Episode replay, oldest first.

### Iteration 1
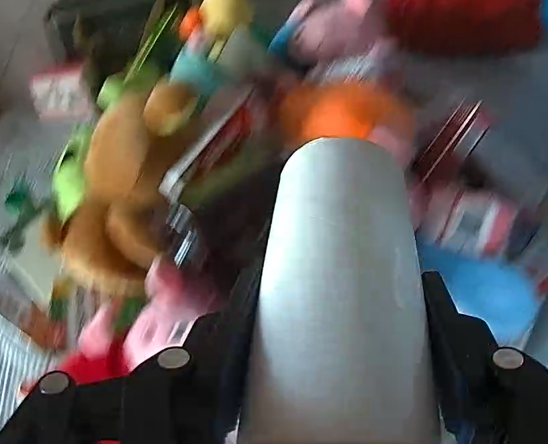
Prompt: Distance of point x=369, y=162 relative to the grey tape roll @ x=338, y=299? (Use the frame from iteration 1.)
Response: About 2.0 inches


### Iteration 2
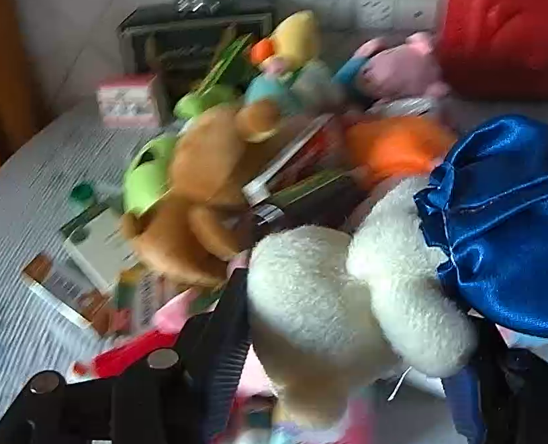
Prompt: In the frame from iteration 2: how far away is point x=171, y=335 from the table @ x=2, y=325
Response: About 11.3 inches

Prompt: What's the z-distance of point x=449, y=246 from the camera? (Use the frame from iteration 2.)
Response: About 3.1 inches

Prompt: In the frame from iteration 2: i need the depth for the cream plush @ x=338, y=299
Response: About 3.4 inches

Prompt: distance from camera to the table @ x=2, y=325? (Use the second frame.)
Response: About 16.2 inches

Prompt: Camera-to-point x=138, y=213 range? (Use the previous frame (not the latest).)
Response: About 12.3 inches

